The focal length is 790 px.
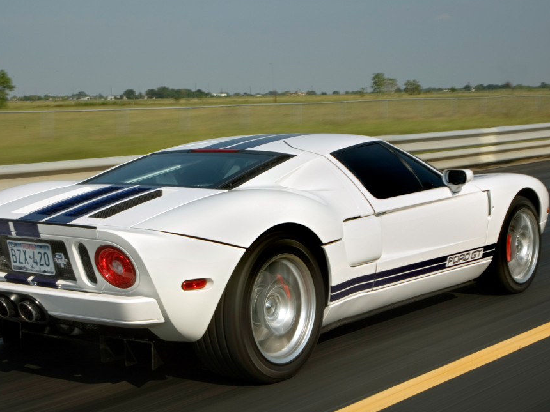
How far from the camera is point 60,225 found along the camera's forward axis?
361 centimetres

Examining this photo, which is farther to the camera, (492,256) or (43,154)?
(43,154)

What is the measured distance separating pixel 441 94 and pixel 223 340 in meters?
77.2

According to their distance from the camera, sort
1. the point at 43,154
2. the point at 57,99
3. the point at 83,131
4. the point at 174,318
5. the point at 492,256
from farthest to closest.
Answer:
1. the point at 57,99
2. the point at 83,131
3. the point at 43,154
4. the point at 492,256
5. the point at 174,318

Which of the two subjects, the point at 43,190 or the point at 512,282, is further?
the point at 512,282

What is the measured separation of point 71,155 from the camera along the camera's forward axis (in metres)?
19.5

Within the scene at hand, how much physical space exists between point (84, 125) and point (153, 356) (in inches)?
947

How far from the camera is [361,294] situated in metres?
4.47

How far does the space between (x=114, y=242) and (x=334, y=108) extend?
31.9 m

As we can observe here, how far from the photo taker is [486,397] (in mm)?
3714

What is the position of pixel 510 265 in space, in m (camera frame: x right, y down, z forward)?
(1.69, 0.43, 5.75)

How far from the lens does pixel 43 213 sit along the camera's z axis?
383cm

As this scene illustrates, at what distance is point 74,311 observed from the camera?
11.7 feet

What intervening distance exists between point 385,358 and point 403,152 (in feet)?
4.81

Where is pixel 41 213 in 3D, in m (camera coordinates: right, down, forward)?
(-1.16, 0.04, 3.84)

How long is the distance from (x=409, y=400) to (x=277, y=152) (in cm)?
169

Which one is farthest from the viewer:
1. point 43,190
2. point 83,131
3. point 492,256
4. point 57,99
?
point 57,99

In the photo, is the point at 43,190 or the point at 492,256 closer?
the point at 43,190

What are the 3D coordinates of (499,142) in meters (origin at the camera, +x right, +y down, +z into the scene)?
(4.61, -1.30, 16.48)

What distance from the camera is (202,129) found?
91.3 ft

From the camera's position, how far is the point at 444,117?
3503cm

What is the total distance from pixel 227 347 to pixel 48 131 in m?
22.5

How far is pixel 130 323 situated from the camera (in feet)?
11.3
